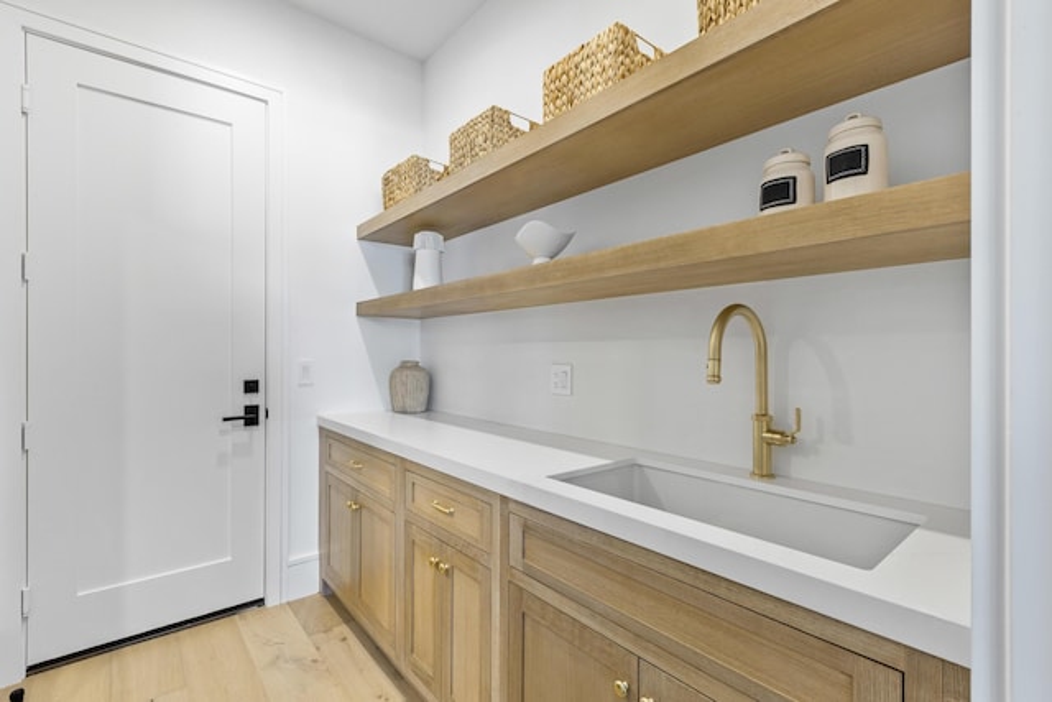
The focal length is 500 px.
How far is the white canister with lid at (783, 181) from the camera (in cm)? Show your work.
Endpoints: (787, 149), (787, 210)
Actual size ≈ 13.2 cm
Size in pixels = 210 - 149 = 61 px
Distance from the camera = focal length × actual size / size in pixels = 500 × 13.2 / 61 = 108.2 cm
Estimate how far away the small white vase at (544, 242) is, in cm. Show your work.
Endpoints: (514, 237), (573, 237)
Actual size ≈ 19.7 cm
Size in pixels = 573 - 514 = 59 px
Distance from the camera = focal length × actual size / size in pixels = 500 × 19.7 / 59 = 166.9 cm
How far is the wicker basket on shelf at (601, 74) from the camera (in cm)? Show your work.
Endpoints: (543, 120), (661, 49)
Actual size ≈ 37.8 cm
Size in pixels = √((661 - 543)² + (120 - 49)²) = 138 px
Distance from the camera = focal length × actual size / size in pixels = 500 × 37.8 / 138 = 137.0 cm
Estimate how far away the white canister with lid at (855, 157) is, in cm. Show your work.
Endpoints: (854, 113), (854, 196)
Actual size ≈ 15.9 cm
Size in pixels = 196 - 113 = 83 px
Distance from the camera = focal length × actual size / size in pixels = 500 × 15.9 / 83 = 95.8 cm
